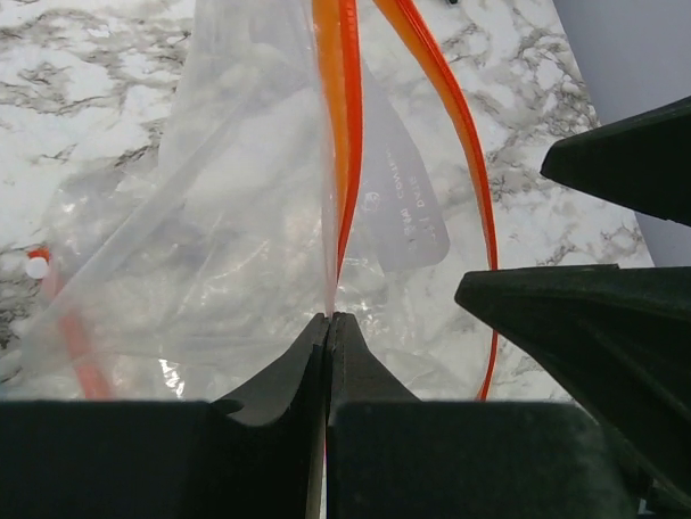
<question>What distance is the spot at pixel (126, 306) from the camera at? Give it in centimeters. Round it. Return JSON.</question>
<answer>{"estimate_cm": 35}</answer>
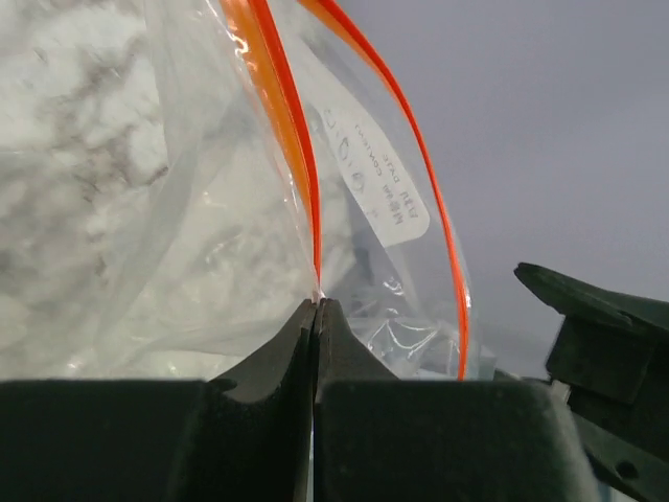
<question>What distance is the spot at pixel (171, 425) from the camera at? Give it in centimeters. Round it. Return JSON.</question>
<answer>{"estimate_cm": 3}</answer>
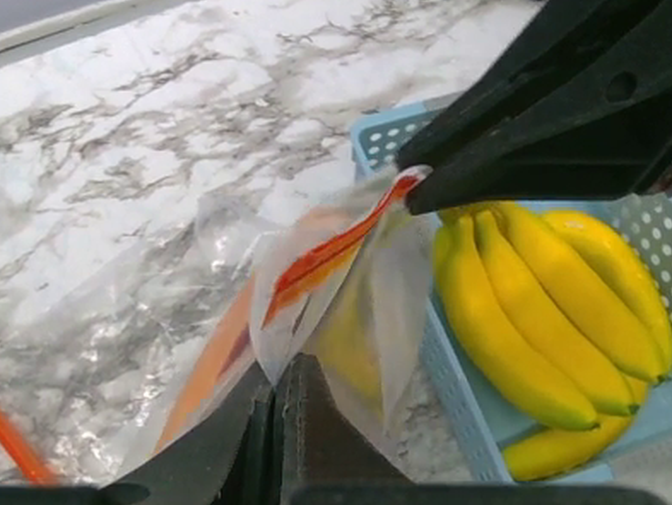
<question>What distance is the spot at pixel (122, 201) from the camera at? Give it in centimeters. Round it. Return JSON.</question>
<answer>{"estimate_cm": 56}</answer>
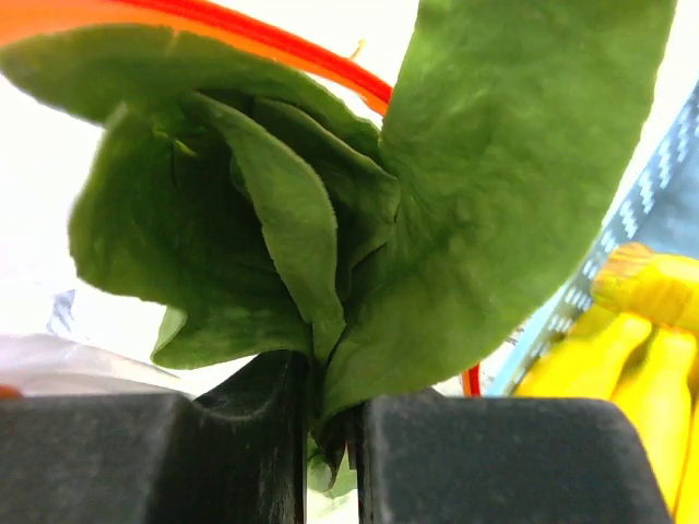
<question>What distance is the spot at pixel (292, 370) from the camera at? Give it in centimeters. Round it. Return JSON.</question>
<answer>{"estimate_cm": 9}</answer>
